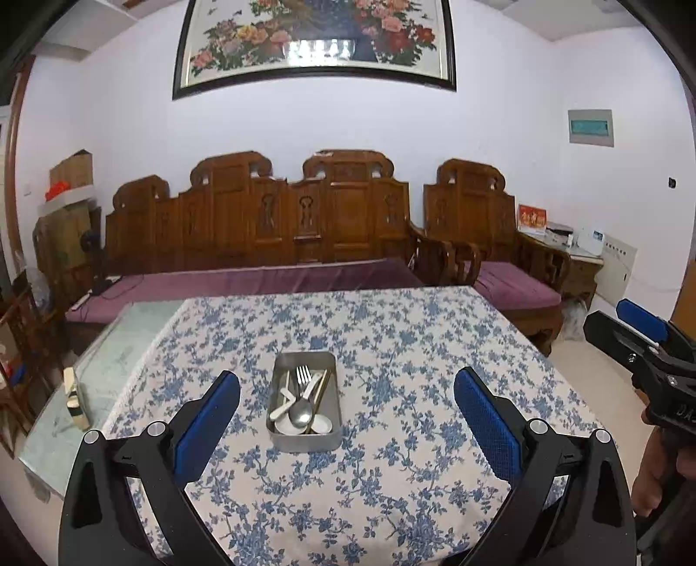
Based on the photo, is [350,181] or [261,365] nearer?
[261,365]

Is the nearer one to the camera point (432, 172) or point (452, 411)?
point (452, 411)

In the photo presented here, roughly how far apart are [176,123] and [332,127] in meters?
1.016

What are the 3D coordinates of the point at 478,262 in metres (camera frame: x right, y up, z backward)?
(0.540, 0.138, -1.008)

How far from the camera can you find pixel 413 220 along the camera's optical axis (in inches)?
62.34

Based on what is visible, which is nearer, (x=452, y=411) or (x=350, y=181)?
(x=452, y=411)

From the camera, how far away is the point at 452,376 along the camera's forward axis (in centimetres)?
54.2

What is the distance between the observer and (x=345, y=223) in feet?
4.847

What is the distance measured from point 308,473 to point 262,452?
0.285 feet

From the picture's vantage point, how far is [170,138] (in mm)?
1202

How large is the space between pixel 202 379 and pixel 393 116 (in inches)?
62.73

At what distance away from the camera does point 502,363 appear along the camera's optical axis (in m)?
0.567

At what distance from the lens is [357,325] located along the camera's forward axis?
2.396ft

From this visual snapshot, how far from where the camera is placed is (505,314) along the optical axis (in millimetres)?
1074

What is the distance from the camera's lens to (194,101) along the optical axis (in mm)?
1125

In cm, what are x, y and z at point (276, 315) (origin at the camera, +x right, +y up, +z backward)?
(-21.0, -5.6, -77.5)

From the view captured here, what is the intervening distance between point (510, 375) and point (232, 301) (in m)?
0.849

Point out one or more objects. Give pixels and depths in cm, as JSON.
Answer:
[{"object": "floral tablecloth", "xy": [413, 392], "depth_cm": 50.5}]
